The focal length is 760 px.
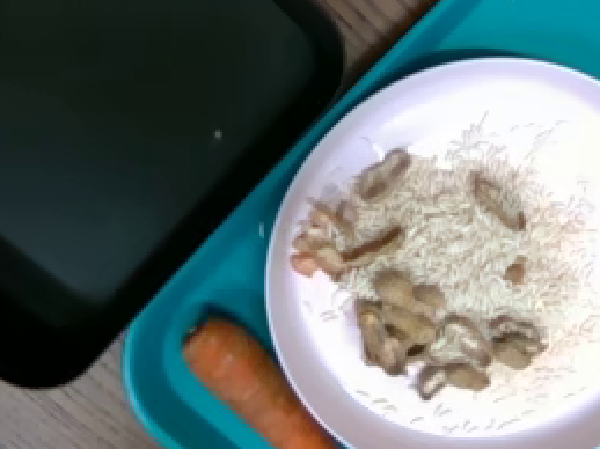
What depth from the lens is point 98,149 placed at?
31.4cm

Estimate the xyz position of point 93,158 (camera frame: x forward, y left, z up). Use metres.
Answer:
(0.315, 0.084, 0.027)

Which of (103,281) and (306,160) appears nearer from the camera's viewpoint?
(306,160)

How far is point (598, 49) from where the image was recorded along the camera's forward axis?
30.4cm

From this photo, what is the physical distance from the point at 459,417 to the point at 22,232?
0.676ft

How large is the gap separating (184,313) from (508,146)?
15.5 cm

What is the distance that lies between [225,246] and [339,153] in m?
0.06

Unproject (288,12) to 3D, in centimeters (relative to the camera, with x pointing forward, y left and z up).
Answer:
(30.0, 0.4, 8.5)

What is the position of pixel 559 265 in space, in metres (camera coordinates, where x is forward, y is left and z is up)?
(0.319, -0.112, -0.018)

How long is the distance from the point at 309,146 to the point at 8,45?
12.5 cm

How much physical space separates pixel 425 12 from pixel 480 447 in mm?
194

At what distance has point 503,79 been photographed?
0.30 meters

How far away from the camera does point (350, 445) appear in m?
0.33

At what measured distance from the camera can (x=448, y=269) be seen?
31.0 cm

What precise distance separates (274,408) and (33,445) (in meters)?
0.11

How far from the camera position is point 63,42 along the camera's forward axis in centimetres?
30.3

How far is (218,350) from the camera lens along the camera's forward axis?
31.2 cm

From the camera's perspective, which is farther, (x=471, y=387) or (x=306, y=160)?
(x=471, y=387)

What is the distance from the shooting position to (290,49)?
0.996 feet

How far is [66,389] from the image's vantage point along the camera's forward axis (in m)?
0.34
